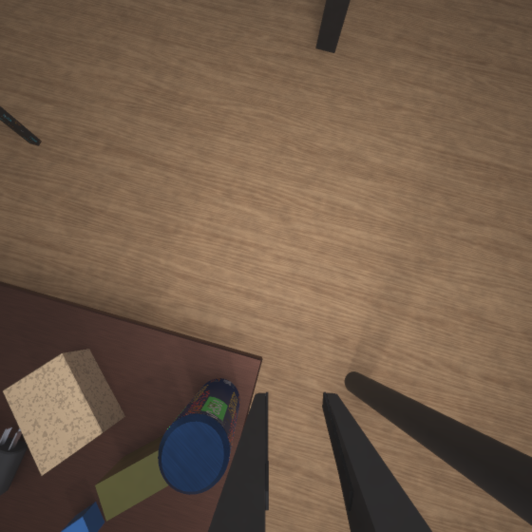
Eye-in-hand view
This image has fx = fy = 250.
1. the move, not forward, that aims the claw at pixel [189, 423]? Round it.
left: 7 centimetres, down: 9 centimetres
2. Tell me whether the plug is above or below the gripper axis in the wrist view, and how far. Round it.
down: 21 centimetres
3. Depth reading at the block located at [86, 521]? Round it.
27 centimetres
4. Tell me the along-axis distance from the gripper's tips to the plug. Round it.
12 centimetres
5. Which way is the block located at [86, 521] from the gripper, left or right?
left
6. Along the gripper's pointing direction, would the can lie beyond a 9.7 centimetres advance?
no
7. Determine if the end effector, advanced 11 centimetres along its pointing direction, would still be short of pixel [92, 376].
yes
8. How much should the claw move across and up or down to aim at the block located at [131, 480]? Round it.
left: 14 centimetres, down: 20 centimetres
